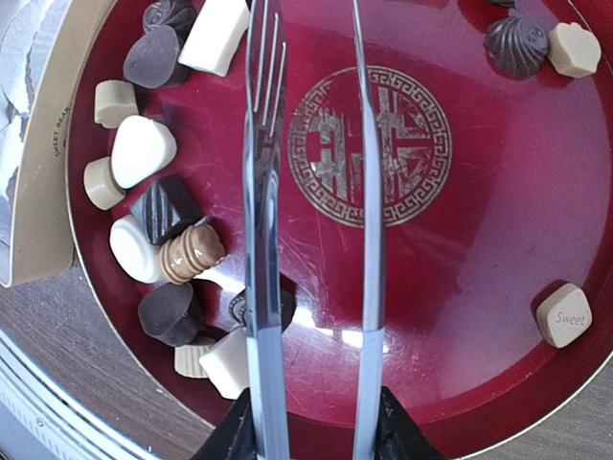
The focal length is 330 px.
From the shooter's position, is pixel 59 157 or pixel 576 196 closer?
pixel 576 196

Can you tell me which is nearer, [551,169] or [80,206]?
[551,169]

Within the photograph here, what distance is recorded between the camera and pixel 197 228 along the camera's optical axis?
13.7 cm

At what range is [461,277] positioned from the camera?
0.130 metres

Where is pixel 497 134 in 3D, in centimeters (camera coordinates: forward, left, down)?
(12.0, -8.0, -4.0)

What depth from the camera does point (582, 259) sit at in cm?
11.8

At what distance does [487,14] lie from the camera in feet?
0.372

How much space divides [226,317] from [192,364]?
0.029 meters

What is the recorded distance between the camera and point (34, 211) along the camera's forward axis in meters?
0.130

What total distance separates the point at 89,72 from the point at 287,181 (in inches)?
4.83

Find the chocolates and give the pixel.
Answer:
(158, 231)

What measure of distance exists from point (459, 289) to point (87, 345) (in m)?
0.233

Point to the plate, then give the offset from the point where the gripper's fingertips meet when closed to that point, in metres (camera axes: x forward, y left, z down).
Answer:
(479, 241), offset (0.035, -0.071, -0.049)

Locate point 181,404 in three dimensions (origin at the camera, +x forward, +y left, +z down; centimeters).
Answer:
(13.6, 6.4, 8.8)

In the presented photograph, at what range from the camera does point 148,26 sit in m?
0.123

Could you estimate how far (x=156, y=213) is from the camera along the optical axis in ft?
0.439

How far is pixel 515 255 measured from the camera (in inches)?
4.90

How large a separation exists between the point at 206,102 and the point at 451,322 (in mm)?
152
